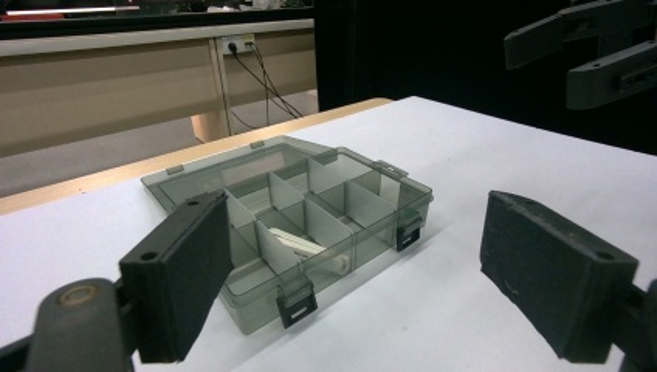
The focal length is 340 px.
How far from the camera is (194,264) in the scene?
0.076 m

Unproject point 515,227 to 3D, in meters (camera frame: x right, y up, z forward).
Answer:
(0.046, -0.010, 0.083)

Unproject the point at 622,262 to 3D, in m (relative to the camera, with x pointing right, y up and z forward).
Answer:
(0.053, -0.014, 0.060)

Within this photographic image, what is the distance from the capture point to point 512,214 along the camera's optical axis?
0.273 feet

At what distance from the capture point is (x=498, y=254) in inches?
3.51

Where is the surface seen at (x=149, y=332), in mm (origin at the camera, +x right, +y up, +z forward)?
(-37, -30, 68)

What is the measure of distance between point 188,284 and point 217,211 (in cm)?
2.2

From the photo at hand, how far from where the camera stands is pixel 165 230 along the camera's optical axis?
7.5 centimetres

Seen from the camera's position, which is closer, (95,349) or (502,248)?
(95,349)

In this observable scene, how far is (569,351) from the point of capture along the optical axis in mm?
68

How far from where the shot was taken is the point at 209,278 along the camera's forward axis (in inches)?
3.32

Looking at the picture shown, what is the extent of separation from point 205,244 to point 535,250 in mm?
77

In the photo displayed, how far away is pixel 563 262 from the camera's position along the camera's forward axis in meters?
0.069

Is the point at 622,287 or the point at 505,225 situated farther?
the point at 505,225

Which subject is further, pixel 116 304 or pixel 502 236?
pixel 502 236

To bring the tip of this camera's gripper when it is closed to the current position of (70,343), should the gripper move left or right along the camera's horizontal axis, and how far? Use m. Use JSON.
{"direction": "left", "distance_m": 0.048}

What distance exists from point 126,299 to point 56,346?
0.017 m

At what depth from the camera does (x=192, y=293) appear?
2.97 inches

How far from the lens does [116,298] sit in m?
0.061

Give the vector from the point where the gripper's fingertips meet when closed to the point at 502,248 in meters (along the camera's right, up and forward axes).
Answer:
(0.036, -0.009, -0.027)

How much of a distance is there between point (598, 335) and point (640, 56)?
7.21 inches

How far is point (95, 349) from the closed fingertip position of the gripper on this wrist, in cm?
8.0

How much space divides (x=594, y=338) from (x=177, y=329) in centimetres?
8.3
